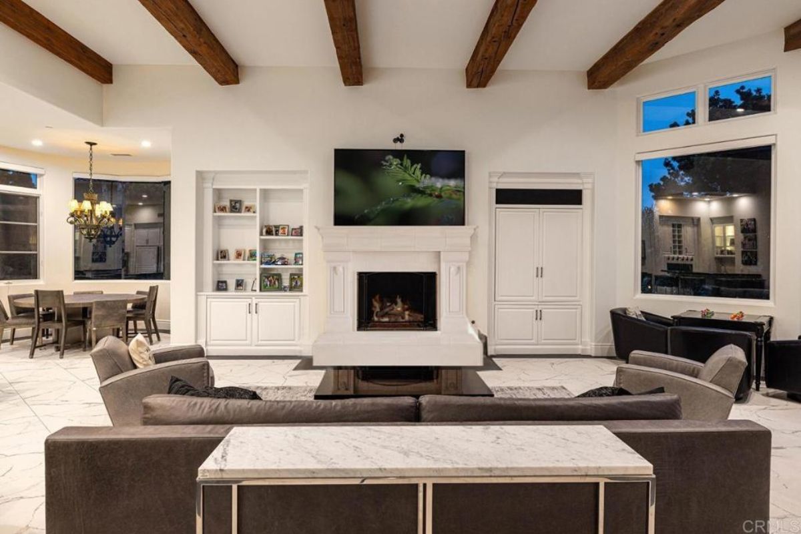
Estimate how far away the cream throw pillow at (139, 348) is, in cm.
305.5
